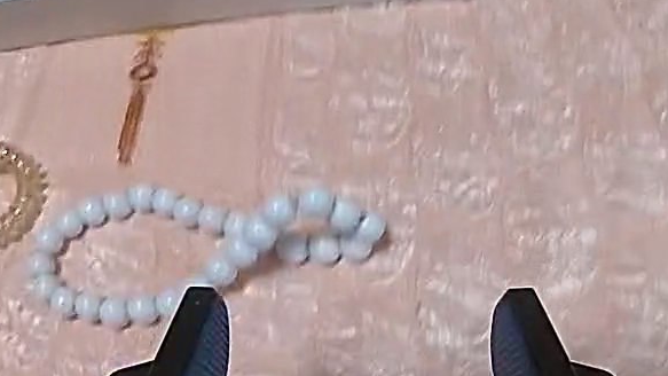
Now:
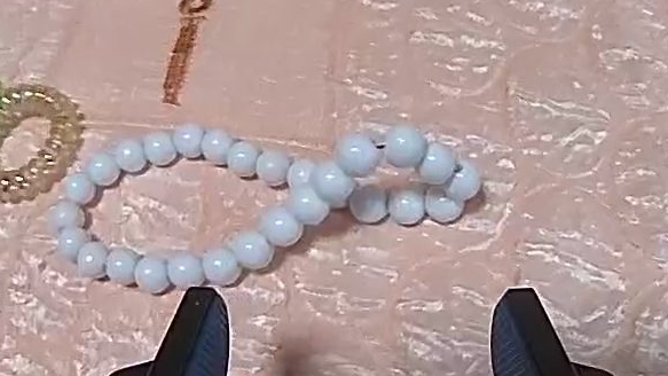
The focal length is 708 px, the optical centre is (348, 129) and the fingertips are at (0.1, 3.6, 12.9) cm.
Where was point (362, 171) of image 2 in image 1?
[285, 221]
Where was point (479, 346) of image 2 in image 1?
[387, 364]
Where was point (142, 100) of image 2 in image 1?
[100, 161]
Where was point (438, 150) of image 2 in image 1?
[345, 203]
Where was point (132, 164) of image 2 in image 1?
[93, 218]
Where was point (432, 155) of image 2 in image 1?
[340, 207]
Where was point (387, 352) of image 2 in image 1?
[310, 372]
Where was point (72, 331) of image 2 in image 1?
[49, 363]
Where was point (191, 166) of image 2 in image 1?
[143, 219]
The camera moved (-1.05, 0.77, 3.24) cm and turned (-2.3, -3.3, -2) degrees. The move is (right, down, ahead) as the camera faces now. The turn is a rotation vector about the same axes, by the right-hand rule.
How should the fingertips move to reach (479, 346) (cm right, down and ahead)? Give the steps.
In image 1: (387, 364)
Lens distortion: too large to triangulate
Depth ≈ 14.9 cm
Right of the camera ≈ 2.9 cm
Down from the camera ≈ 4.8 cm
From the fingertips = (right, down, depth) - fingertips = (2.9, 4.8, 14.9) - (0.1, 3.6, 12.9) = (2.8, 1.2, 2.0) cm
Between the fingers? no
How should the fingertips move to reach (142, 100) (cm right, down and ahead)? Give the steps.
In image 1: (100, 161)
Lens distortion: too large to triangulate
Depth ≈ 21.1 cm
Right of the camera ≈ -6.3 cm
Down from the camera ≈ -0.9 cm
From the fingertips = (right, down, depth) - fingertips = (-6.3, -0.9, 21.1) - (0.1, 3.6, 12.9) = (-6.4, -4.5, 8.2) cm
Between the fingers? no
